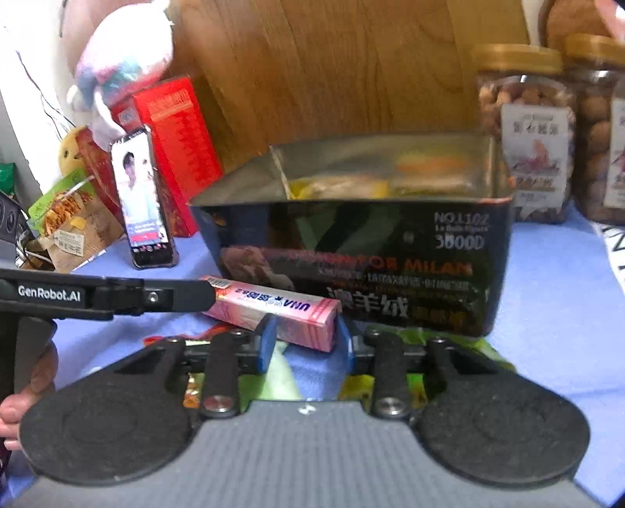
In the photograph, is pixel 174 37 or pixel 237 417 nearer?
pixel 237 417

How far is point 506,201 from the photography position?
9.4 cm

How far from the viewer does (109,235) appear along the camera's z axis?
1.310 feet

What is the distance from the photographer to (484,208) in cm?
9.8

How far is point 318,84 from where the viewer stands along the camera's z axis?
299mm

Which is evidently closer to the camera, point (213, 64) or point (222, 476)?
point (222, 476)

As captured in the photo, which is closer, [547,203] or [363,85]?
[547,203]

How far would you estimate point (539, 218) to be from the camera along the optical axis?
7.62 inches

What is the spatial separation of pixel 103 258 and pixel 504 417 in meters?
0.480

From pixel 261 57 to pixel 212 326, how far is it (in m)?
0.307

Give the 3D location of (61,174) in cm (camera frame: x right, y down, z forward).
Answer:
(-43.7, -13.9, 36.9)

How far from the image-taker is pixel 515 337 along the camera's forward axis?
12.8 cm

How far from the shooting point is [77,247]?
374 millimetres

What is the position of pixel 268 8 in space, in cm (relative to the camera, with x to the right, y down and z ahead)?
(-4.3, -28.1, 24.6)

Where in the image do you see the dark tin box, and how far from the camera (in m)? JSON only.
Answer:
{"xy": [352, 250], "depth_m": 0.143}

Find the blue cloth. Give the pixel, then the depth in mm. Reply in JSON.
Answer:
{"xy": [547, 297], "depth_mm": 136}

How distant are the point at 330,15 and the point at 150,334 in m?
0.359

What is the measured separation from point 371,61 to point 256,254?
0.796 ft

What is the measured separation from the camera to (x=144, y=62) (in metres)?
0.250
